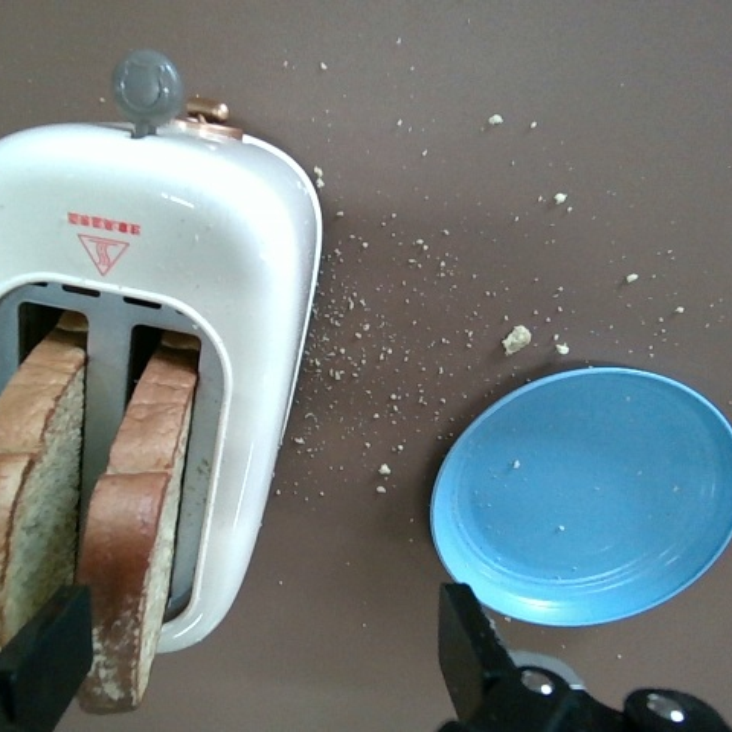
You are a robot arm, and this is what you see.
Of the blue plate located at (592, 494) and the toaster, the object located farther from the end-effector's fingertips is the blue plate.
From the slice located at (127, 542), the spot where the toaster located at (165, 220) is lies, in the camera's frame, 0.3 centimeters to the right, 9.5 centimeters up and 3.2 centimeters forward.
